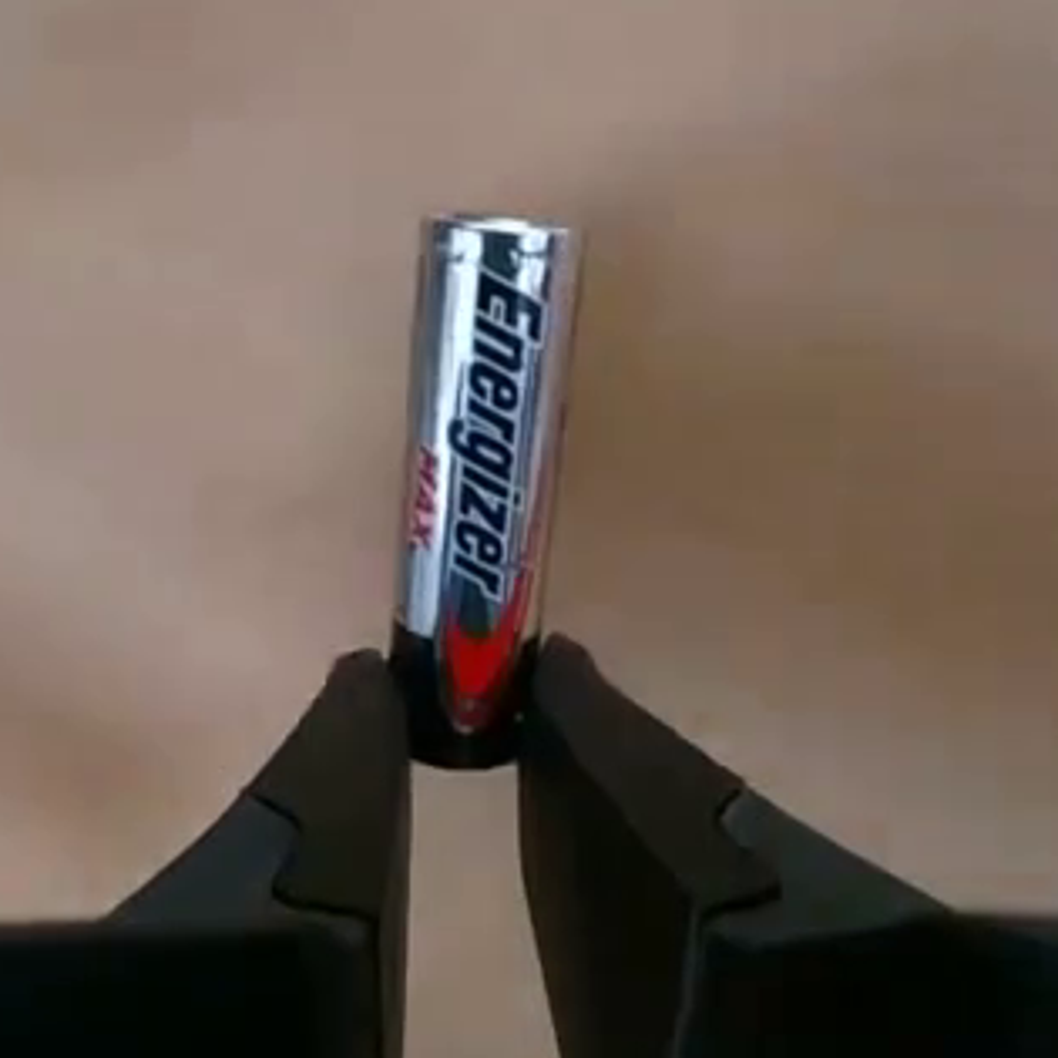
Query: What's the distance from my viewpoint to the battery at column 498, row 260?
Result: 3 in
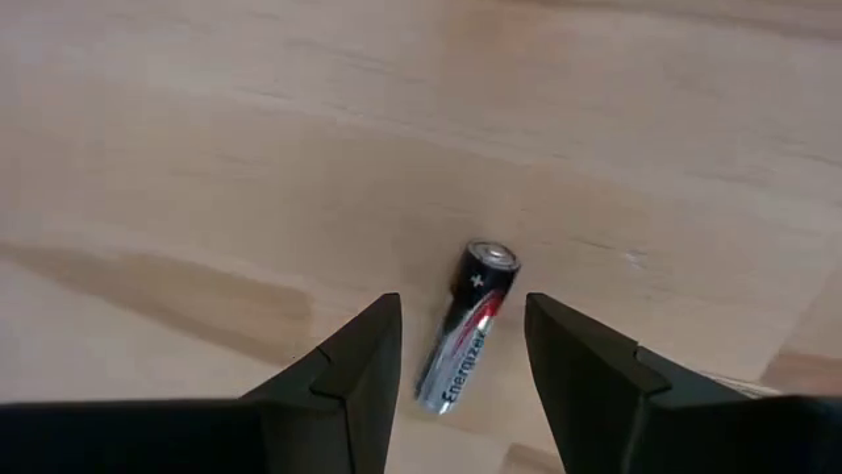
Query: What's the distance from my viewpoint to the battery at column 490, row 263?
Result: 4 in
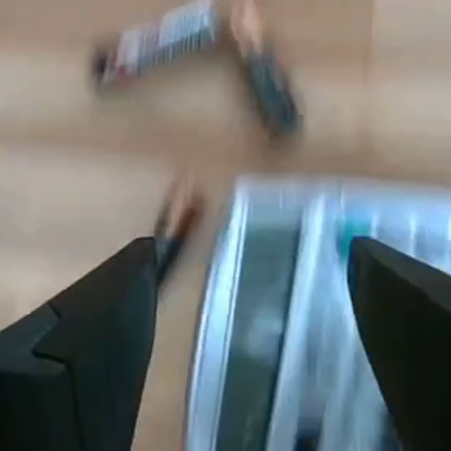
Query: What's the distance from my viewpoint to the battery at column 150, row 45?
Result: 8 in
